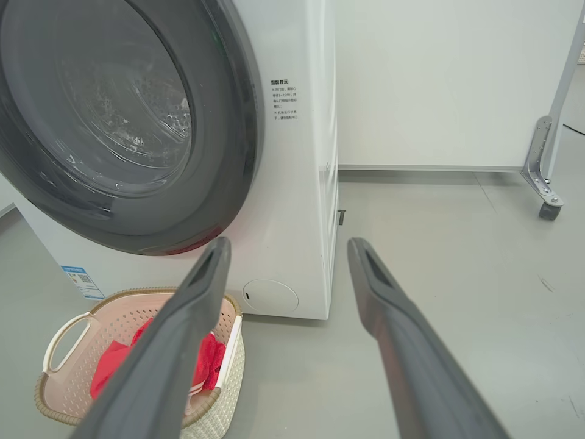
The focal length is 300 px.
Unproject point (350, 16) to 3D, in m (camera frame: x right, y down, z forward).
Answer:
(0.144, -0.504, 0.742)

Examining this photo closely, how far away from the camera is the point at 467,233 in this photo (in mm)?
796

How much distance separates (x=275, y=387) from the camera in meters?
0.51

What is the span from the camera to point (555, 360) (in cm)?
51.0

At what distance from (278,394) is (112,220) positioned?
389 millimetres

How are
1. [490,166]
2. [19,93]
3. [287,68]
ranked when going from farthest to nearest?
[490,166] > [19,93] > [287,68]

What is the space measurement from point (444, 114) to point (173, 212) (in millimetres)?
784

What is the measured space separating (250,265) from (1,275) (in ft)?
2.74

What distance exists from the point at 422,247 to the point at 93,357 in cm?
73.3

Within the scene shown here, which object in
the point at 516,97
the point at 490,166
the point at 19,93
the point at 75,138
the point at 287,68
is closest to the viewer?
the point at 287,68

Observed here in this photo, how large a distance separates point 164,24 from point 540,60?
86.6 centimetres

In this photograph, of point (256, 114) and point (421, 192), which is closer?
point (256, 114)

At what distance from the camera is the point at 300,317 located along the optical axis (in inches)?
22.72

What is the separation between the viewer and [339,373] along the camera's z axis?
1.696 ft

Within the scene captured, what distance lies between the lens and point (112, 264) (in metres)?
0.57

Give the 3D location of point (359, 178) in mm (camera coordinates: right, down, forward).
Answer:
(235, -146, 1077)

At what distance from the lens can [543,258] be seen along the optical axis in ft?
2.30

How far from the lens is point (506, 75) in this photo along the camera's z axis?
2.490 ft

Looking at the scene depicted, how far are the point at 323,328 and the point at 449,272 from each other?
32.3 centimetres

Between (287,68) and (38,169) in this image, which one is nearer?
(287,68)

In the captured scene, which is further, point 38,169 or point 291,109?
point 38,169

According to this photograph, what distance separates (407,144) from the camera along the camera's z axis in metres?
0.92

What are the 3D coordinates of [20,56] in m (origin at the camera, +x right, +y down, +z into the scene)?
(-0.366, -0.220, 0.368)
